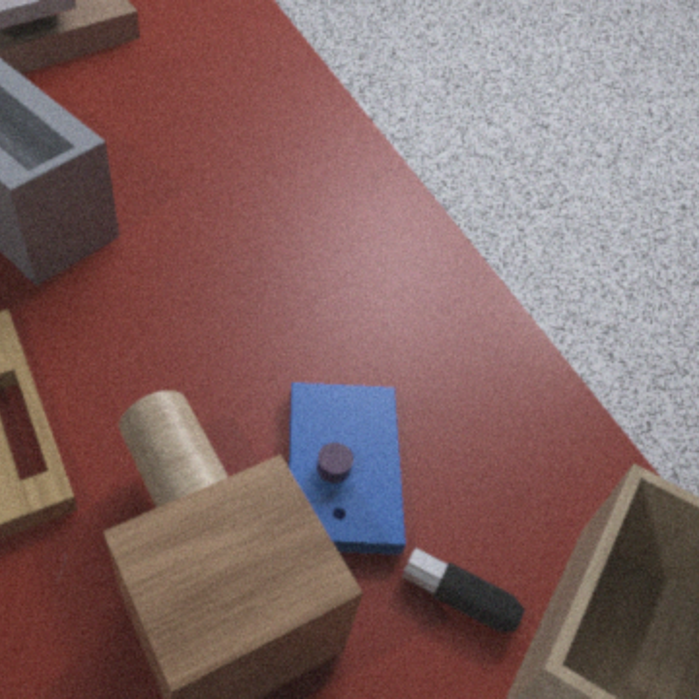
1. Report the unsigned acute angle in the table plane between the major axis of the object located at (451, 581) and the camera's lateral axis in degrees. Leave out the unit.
27
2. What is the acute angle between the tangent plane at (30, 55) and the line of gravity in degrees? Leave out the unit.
0
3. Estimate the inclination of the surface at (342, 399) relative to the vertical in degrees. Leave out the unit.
90
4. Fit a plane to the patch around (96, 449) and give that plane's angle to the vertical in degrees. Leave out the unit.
90
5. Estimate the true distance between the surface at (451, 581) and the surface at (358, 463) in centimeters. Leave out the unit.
7
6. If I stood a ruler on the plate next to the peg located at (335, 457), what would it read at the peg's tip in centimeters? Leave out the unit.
1
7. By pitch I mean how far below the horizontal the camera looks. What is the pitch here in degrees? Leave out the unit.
52
